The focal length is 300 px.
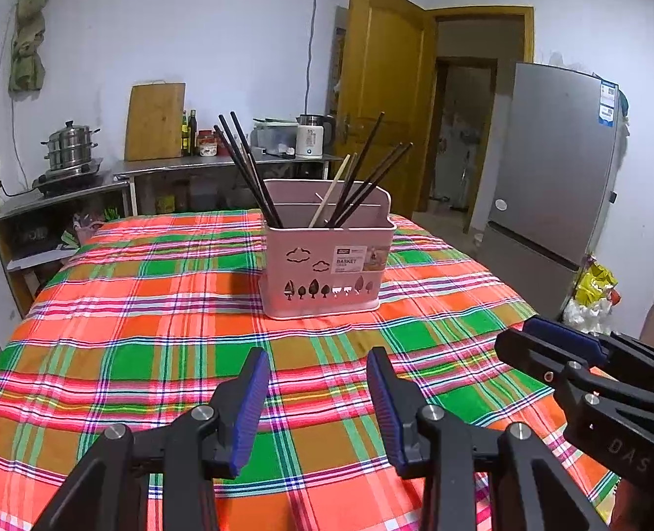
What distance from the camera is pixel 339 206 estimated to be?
31.0cm

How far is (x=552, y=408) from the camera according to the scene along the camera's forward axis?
0.748 ft

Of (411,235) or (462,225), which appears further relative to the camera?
(462,225)

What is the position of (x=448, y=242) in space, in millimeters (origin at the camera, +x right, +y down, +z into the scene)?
(1184, -233, 2777)

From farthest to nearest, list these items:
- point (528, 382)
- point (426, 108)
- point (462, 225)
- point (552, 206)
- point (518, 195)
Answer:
point (462, 225) > point (426, 108) > point (518, 195) > point (552, 206) > point (528, 382)

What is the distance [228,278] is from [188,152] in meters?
1.432

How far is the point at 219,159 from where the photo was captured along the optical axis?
4.565ft

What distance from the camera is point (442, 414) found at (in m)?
0.073

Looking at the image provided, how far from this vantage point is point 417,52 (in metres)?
1.680

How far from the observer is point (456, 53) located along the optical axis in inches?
102.09

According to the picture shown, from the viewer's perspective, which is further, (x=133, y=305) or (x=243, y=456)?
(x=133, y=305)

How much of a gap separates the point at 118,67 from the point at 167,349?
1725mm

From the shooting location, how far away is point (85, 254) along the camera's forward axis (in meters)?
0.407

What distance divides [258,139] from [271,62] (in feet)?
1.752

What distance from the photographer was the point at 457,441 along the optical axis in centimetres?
6.2

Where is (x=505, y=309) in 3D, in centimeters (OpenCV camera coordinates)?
(26.7, 6.4, 39.0)

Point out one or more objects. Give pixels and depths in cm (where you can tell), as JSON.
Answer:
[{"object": "steamer pot", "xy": [71, 150]}, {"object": "steel counter", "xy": [225, 164]}, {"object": "open door", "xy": [381, 95], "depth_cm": 169.8}, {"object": "cutting board", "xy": [153, 122], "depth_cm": 131.5}, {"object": "pink utensil basket", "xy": [323, 267], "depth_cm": 33.2}, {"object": "plaid tablecloth", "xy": [151, 327], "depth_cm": 28.9}]

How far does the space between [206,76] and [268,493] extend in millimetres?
1879
